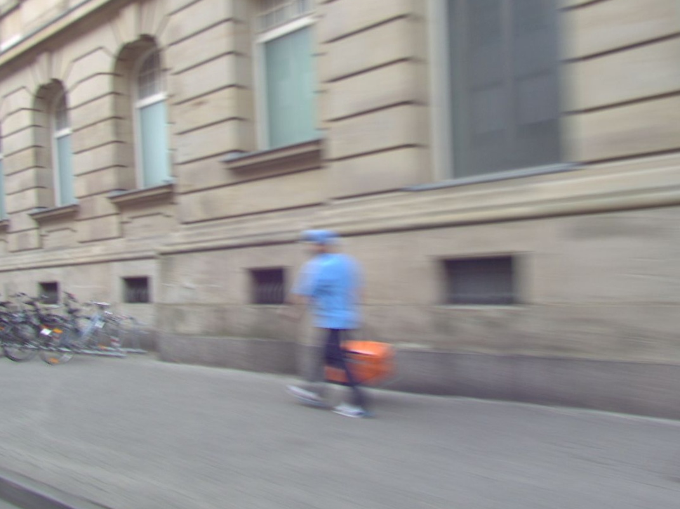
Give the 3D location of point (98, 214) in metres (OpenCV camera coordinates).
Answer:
(-4.88, -0.78, 12.61)

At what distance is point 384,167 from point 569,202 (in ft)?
7.16

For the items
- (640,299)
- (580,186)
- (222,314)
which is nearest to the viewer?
(640,299)

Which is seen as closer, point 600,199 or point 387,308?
point 600,199

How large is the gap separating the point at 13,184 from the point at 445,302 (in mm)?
12481

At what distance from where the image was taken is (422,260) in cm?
663

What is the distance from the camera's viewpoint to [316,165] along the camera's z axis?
8.17 m

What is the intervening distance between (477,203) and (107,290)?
8.19m

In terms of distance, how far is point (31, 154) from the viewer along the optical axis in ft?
47.2

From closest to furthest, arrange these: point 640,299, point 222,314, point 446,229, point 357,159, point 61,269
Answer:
point 640,299, point 446,229, point 357,159, point 222,314, point 61,269

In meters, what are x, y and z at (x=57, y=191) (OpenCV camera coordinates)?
(-6.62, -1.44, 14.62)

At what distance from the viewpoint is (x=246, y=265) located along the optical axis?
28.2ft

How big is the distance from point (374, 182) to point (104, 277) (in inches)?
275

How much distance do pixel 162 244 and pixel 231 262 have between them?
2823mm

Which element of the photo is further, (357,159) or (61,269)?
(61,269)

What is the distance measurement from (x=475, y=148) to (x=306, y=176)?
2.24 meters

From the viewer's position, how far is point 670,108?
18.0 feet

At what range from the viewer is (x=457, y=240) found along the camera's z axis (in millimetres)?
6387

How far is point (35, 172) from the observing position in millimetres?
14410

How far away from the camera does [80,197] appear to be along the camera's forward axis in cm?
1308

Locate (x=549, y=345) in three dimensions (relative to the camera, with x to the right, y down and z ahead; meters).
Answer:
(1.89, 0.81, 5.80)

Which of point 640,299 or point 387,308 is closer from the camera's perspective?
point 640,299

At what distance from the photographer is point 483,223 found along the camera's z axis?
6228 millimetres
